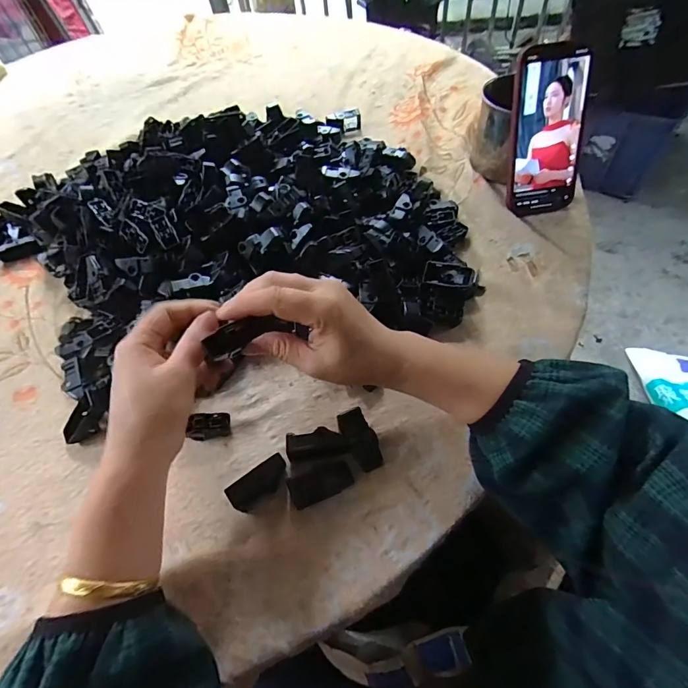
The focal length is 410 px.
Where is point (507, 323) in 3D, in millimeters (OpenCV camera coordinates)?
(158, -20, 398)

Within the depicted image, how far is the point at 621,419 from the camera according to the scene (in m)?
0.275

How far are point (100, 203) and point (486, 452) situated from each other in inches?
18.92

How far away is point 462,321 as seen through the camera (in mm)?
410

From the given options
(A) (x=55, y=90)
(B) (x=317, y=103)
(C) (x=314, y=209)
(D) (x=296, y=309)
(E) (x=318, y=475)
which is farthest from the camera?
(A) (x=55, y=90)

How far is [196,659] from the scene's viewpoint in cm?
25.2

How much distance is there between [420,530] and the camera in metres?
0.306

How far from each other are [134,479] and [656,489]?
1.058 feet

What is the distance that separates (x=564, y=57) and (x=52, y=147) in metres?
0.732

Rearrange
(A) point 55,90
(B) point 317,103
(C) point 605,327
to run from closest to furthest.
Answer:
(B) point 317,103
(A) point 55,90
(C) point 605,327

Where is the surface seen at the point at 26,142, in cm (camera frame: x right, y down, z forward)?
(-52.0, -33.0, 67.3)

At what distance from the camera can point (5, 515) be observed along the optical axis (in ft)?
1.111

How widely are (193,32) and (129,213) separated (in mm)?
684

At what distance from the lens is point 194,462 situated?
1.134 ft

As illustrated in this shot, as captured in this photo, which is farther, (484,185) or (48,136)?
(48,136)

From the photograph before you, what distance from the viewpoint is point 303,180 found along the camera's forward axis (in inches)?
18.90

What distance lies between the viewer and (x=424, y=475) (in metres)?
0.327

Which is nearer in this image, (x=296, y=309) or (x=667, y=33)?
(x=296, y=309)

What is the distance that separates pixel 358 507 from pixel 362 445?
47 mm

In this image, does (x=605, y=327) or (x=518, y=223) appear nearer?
(x=518, y=223)

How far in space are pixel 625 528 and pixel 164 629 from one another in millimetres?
292

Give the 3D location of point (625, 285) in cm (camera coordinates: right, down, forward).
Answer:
(94.2, -19.8, 137.6)

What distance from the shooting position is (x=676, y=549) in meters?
0.242
